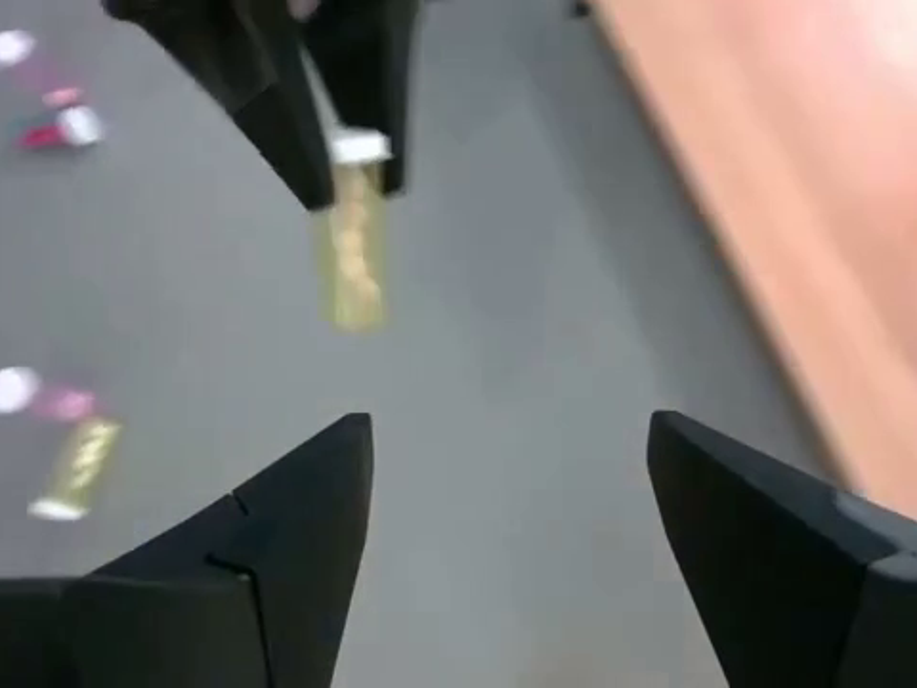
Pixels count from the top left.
Question: Give the horizontal offset in the image from the fingertips to the white round cap at 8,388. Answer in centimeters.
Answer: 27.9 to the left

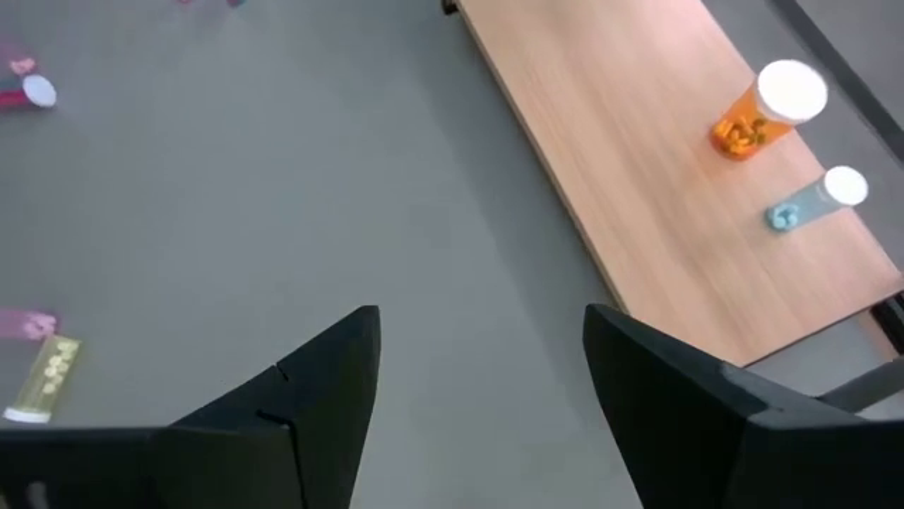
Question: Give the horizontal offset in the image from the fingertips to the white round cap at 845,184. Answer in centimeters.
Answer: 24.1 to the right

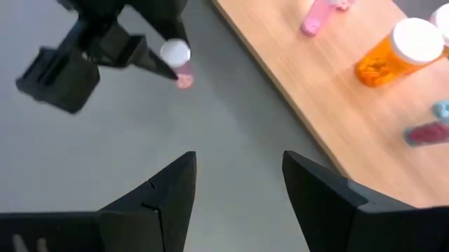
Question: Give the horizontal offset in the image from the fingertips to the orange bottle at 409,48. Answer in centimeters.
Answer: 15.4 to the right

